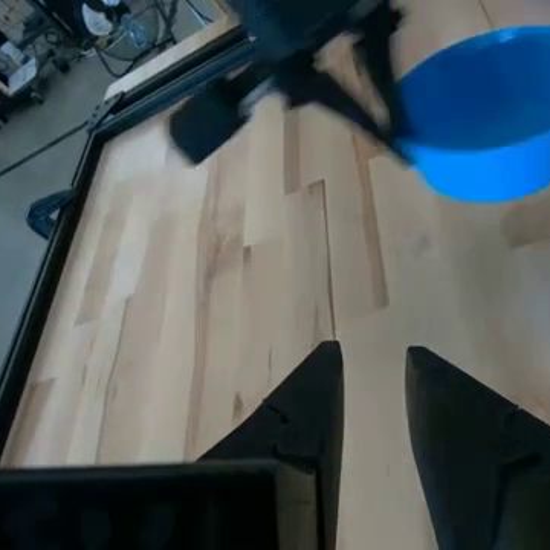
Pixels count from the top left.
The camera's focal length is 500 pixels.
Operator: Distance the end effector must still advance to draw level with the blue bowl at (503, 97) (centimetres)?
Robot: roughly 21 cm
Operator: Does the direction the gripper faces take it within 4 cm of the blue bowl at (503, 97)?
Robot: nope
